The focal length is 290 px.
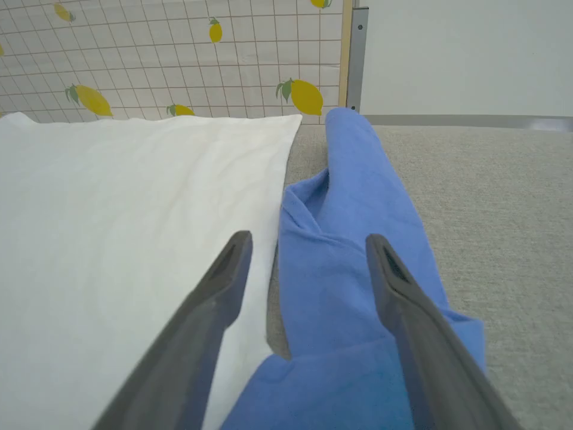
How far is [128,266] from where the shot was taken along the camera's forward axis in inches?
6.11

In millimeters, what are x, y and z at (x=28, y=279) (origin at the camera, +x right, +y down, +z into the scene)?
(-134, 33, 154)

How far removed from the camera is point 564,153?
0.760ft

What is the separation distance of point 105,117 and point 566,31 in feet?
4.251

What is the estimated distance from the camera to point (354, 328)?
0.342ft

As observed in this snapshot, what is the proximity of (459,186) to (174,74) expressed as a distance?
771 millimetres

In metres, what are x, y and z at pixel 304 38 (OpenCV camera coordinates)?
(0.042, -0.403, 0.667)

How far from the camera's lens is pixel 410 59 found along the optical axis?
32.05 inches

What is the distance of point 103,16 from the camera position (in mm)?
685

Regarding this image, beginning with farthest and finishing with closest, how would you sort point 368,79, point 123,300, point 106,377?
point 368,79
point 123,300
point 106,377

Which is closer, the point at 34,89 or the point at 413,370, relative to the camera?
the point at 413,370

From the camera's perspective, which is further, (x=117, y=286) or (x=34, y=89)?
(x=34, y=89)

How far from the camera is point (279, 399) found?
97 mm

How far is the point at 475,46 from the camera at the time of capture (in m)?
0.773

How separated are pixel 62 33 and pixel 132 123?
0.655 m

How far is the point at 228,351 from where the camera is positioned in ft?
0.385

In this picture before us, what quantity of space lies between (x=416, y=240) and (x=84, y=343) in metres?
0.162

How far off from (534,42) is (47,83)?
4.393 ft

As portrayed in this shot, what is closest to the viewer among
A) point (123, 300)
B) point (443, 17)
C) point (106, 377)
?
point (106, 377)

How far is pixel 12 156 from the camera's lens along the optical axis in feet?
0.891

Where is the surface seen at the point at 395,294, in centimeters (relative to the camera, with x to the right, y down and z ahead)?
(3.0, 2.2, 7.9)

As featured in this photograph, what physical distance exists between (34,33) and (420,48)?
1005 millimetres

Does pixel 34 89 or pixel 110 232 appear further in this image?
pixel 34 89
